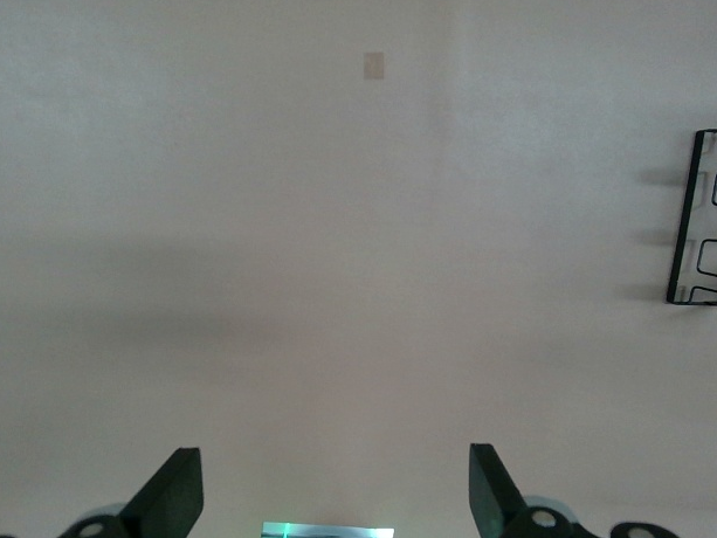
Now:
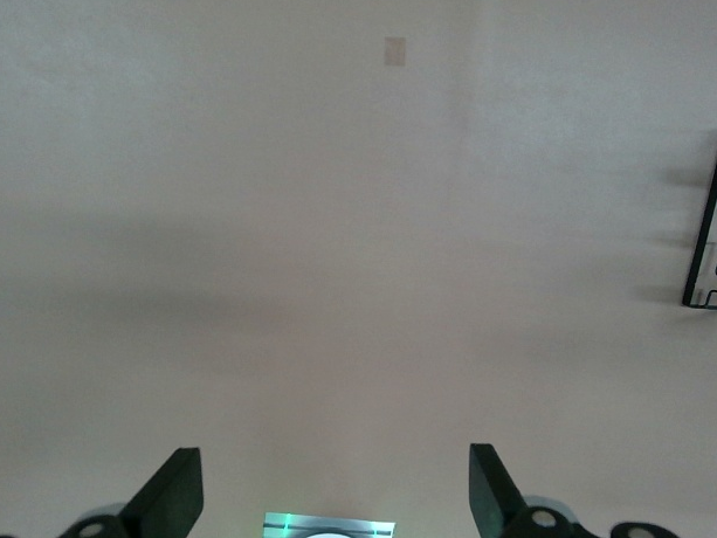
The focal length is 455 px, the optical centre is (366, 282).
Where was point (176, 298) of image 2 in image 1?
[169, 311]
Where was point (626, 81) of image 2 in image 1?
[598, 86]
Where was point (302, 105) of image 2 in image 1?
[286, 120]
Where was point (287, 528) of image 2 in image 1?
[285, 537]
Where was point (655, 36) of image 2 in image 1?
[623, 44]
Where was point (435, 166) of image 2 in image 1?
[417, 174]
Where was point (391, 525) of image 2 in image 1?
[389, 532]
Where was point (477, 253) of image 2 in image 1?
[462, 257]
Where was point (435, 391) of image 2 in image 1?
[427, 395]
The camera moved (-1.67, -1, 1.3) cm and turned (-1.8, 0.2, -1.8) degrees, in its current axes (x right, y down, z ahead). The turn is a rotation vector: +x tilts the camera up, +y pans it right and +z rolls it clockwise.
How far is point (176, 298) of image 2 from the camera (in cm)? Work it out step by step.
In image 1: (169, 311)
Lens distortion: small
With the camera's turn undone = (169, 311) rotated by (1.8, -0.2, 1.8) degrees = (167, 290)
Disparity in x = 167 - 176 = -9 px, too small to triangulate
Depth: about 57.6 cm
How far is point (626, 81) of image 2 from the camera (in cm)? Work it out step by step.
In image 1: (598, 86)
Lens distortion: small
With the camera's turn undone = (598, 86) rotated by (1.8, -0.2, 1.8) degrees = (606, 77)
Disparity in x = 606 - 626 = -20 px
Pixels from centre = 606 - 366 = 240 px
Depth = (focal length * move right - pixels from centre * move ahead) / disparity = (455 * (-1.67) - 240 * 1.3) / (-20) = (-759.85 - 312) / (-20) = -1071.85 / (-20) = 53.6 cm
